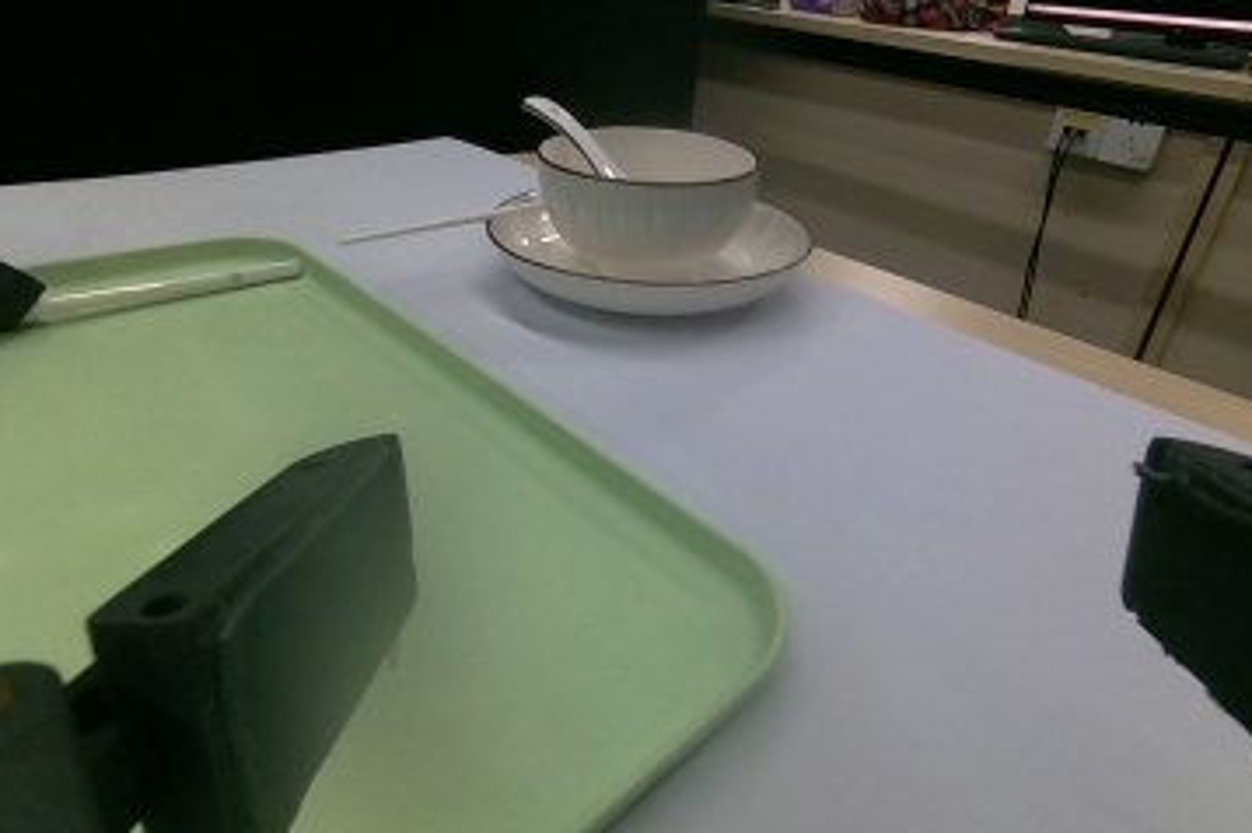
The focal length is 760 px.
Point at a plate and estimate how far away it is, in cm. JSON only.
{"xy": [767, 246], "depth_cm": 42.8}
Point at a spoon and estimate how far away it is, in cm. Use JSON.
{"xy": [543, 106], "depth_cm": 41.6}
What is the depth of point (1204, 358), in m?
1.345
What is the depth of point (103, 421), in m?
0.273
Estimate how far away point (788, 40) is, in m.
1.558
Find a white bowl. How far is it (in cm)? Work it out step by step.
Location: (655, 218)
Edge pixels: (547, 201), (753, 201)
Apparent span = 753 - 547 = 206 px
Actual span ≈ 10.2 cm
Distance = focal length × actual span / apparent span = 760 × 10.2 / 206 = 37.6 cm
